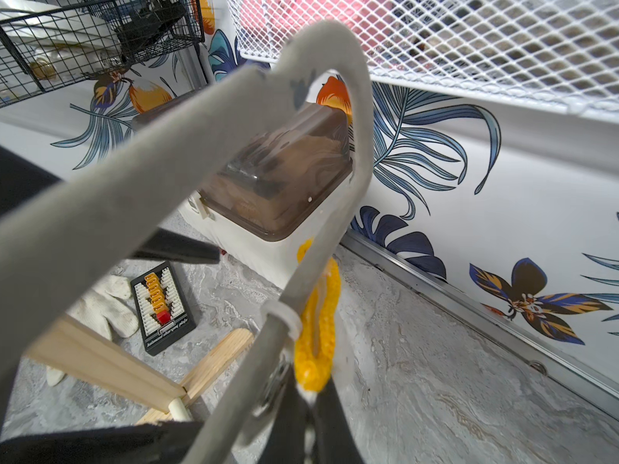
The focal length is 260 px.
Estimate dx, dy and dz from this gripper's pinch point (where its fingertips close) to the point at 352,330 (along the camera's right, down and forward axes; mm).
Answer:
(59, 80, 271)

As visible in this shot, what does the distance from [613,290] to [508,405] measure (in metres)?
0.153

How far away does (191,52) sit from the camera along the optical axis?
54.2 cm

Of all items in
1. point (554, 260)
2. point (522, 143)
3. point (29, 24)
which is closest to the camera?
point (522, 143)

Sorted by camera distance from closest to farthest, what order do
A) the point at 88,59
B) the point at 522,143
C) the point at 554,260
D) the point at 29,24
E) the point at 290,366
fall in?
the point at 290,366, the point at 522,143, the point at 554,260, the point at 29,24, the point at 88,59

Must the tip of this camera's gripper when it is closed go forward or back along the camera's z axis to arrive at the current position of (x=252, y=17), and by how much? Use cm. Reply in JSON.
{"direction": "forward", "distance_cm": 10.8}

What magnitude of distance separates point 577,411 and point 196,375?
1.459 ft

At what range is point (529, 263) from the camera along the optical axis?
305 mm

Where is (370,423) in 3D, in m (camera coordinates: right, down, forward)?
(0.069, 0.201, 0.294)

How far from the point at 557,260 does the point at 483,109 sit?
175mm

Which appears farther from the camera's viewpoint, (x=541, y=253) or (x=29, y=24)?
(x=29, y=24)

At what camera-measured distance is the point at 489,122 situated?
259 millimetres

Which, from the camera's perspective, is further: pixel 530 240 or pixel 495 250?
pixel 495 250

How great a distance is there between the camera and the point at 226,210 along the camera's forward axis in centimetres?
35.5

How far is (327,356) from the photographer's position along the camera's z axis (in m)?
0.079

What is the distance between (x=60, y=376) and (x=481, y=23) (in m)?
0.575

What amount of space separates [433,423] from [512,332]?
16.2 centimetres

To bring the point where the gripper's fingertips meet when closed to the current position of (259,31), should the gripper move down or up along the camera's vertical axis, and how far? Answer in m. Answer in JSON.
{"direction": "up", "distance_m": 0.200}

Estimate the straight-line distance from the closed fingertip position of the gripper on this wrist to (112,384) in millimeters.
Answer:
235

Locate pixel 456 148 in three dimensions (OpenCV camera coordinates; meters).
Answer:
(0.169, -0.090, 0.296)

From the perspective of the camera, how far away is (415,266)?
436 millimetres

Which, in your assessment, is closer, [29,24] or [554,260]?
[554,260]

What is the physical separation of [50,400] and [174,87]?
0.554 meters

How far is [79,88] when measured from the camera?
464 mm

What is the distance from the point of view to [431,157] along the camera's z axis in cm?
32.3

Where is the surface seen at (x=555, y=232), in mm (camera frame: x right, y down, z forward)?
(257, 1, 269)

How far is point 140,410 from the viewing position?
0.335m
